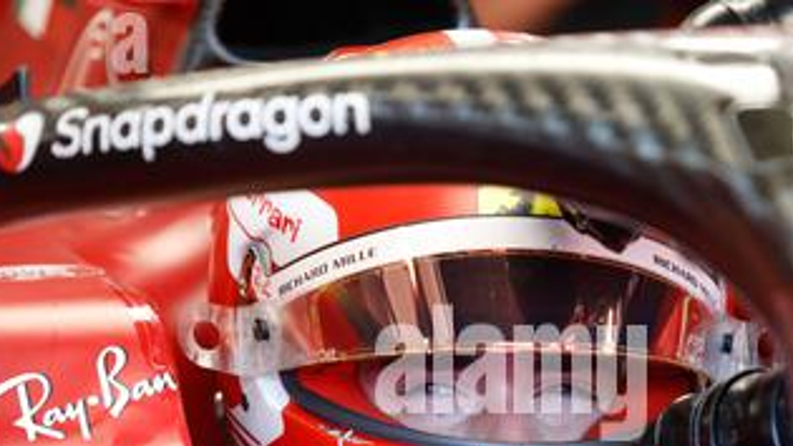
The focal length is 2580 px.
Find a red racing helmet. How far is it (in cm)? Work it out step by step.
Position in the image: (441, 346)
Endpoints: (200, 361), (743, 326)
Span in the image = sqrt((743 - 200)^2 + (361 - 326)^2) = 544 px
Actual span: about 26.0 cm
Distance = focal length * actual span / span in the image = 2580 * 26.0 / 544 = 123.3 cm
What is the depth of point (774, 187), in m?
0.882
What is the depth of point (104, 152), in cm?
96.1
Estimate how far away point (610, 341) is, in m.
1.222
